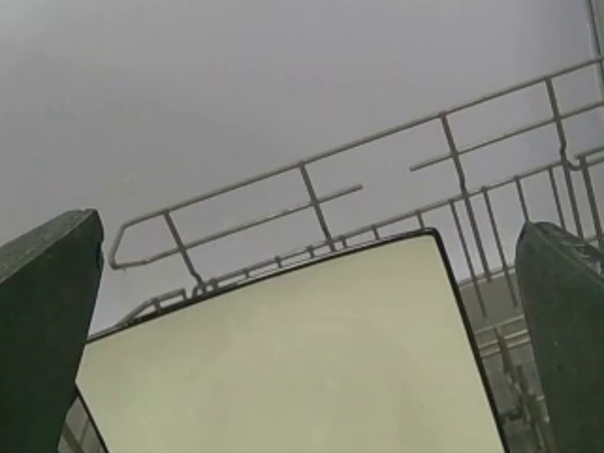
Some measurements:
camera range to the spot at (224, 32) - 28.5 in
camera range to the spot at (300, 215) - 31.8 in
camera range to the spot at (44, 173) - 30.8 in
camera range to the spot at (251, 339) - 16.0 in
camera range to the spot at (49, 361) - 5.0 in
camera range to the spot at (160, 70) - 29.0 in
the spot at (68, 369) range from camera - 5.4 in
